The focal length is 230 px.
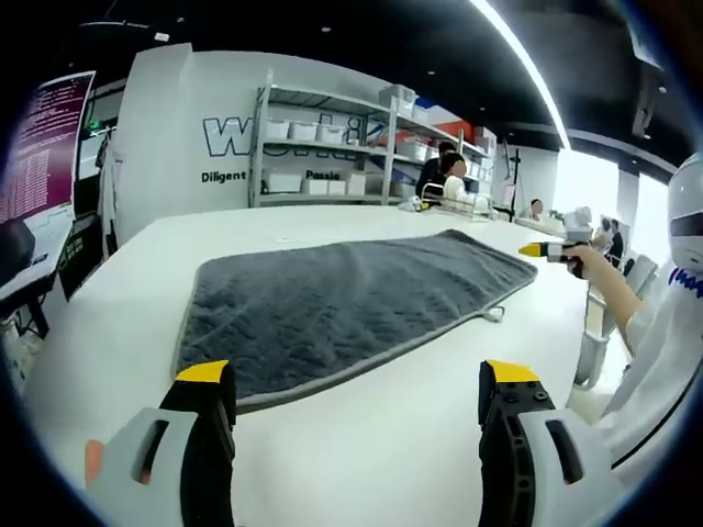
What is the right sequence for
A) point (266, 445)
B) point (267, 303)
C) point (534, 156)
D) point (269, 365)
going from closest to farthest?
1. point (266, 445)
2. point (269, 365)
3. point (267, 303)
4. point (534, 156)

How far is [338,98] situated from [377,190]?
133.4cm

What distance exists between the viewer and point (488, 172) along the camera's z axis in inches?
172.58

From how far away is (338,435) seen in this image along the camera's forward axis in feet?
0.41

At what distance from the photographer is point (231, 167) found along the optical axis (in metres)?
2.20

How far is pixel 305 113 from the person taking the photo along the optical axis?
7.904ft

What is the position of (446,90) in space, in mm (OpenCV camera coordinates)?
(1553, -2938, 2924)

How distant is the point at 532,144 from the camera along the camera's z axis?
410.7 cm

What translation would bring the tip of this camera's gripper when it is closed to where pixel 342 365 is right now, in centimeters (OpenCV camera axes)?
(-0.9, 3.5, 5.9)

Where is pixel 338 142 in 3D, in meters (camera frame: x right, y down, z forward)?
(-0.186, -1.374, 2.387)

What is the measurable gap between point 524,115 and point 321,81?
4122mm

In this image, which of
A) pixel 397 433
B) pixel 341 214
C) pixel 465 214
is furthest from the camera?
pixel 465 214

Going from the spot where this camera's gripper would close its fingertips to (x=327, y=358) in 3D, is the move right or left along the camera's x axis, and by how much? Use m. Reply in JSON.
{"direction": "left", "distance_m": 0.021}

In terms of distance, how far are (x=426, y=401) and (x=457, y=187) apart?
1435mm

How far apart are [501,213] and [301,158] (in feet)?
7.73

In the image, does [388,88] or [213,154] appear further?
[388,88]

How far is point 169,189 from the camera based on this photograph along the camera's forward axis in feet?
5.97

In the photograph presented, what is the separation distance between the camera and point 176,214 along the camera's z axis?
1.97 metres

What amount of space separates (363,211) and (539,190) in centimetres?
589.1

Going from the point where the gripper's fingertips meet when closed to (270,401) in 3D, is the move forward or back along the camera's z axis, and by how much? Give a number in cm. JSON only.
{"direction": "forward", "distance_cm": 2.0}

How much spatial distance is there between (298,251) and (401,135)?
11.795ft

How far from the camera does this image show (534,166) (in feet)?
14.29

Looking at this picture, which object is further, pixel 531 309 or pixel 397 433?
pixel 531 309

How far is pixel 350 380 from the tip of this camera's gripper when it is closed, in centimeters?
7.0

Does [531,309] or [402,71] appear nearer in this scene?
[531,309]

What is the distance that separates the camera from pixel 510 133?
167.95 inches

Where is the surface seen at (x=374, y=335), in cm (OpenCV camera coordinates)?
(1.9, 7.3, 22.6)
